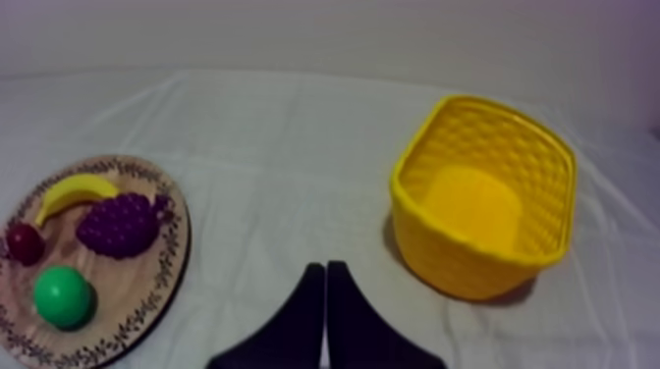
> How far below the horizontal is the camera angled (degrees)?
49
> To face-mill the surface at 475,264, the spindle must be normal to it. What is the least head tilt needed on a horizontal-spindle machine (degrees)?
3
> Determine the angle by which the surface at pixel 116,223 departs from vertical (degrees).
64
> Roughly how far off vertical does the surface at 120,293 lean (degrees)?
81
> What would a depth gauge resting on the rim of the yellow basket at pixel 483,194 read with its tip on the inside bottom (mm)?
102
